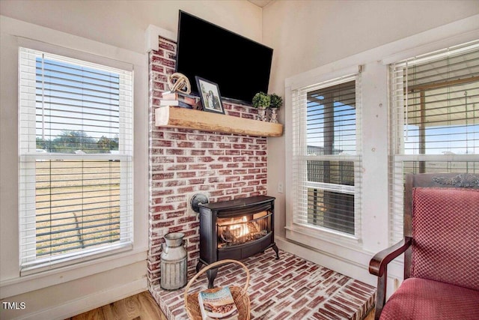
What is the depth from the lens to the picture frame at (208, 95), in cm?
230.3
